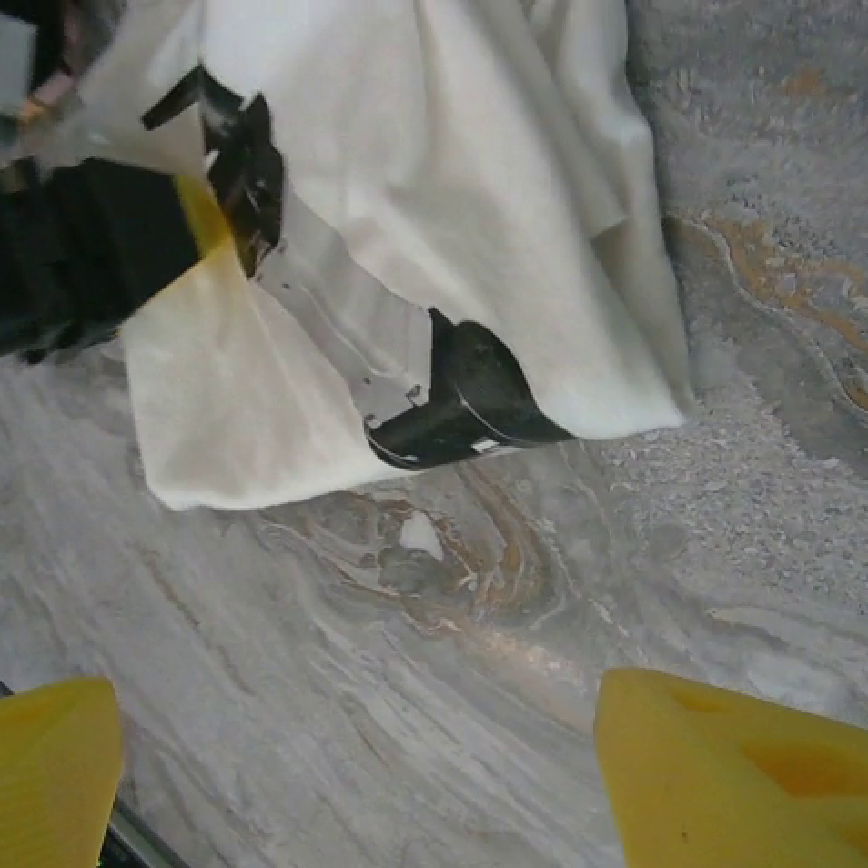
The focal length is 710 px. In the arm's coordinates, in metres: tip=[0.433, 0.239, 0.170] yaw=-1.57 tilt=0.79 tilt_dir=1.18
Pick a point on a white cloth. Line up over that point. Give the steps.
White cloth: at (466, 137)
Spot straight below the gripper: (719, 489)
Offset right in the picture ≈ -0.057 m
Offset up in the picture ≈ 0.099 m
Picture right, in the arm's axes = (cos(yaw), sin(yaw)) = (cos(-1.57), sin(-1.57)) = (0.001, -1.000)
Picture up, in the arm's axes = (-sin(yaw), cos(yaw)) = (1.000, 0.001)
Move = offset right · picture right + offset up · picture up = -0.057 · (0.001, -1.000) + 0.099 · (1.000, 0.001) = (0.099, 0.057) m
Target = tip + move = (0.433, 0.239) + (0.099, 0.057) = (0.532, 0.296) m
Distance to move = √(0.099² + 0.057²) = 0.114 m
Lined up to begin with (within 0.02 m)? 0.114 ≥ 0.02, so no
